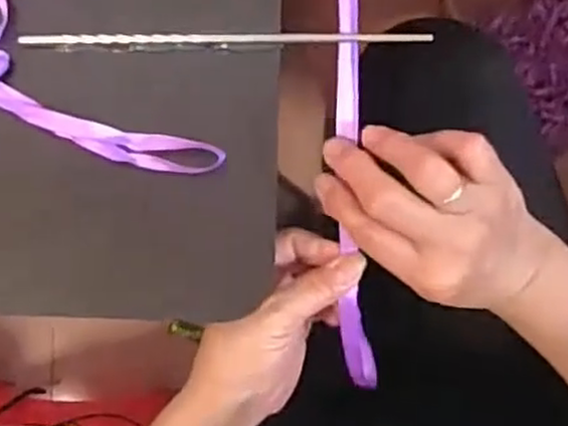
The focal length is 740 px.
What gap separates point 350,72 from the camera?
414 mm

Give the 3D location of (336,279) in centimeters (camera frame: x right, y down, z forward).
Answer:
(2.7, 3.7, 41.4)

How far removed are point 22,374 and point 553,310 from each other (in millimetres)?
964

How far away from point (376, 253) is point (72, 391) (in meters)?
0.917

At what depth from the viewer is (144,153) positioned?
0.398 meters

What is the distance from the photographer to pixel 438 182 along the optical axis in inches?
15.04

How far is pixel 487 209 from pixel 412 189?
43 mm

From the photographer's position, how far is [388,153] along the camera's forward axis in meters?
0.388

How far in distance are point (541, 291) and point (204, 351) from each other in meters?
0.193

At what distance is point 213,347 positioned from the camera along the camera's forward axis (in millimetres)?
412

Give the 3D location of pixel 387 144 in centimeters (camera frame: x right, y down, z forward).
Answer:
(5.2, -3.5, 39.1)

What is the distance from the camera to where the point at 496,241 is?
409mm

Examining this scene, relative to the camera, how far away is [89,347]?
1.178m

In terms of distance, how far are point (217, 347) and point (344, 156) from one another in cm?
12.6

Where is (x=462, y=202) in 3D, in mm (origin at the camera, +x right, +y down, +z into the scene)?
(89, -5, 389)

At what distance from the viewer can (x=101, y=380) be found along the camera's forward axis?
1188 mm

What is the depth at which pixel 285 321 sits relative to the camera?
398mm
